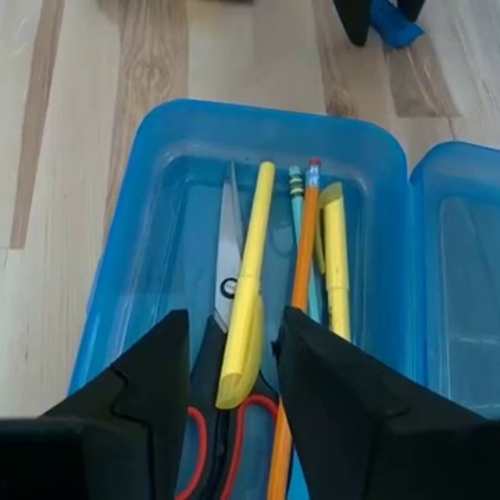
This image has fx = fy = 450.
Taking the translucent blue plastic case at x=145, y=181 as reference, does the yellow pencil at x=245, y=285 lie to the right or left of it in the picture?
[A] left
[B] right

B

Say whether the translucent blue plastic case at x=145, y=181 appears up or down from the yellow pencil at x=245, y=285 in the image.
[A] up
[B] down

A

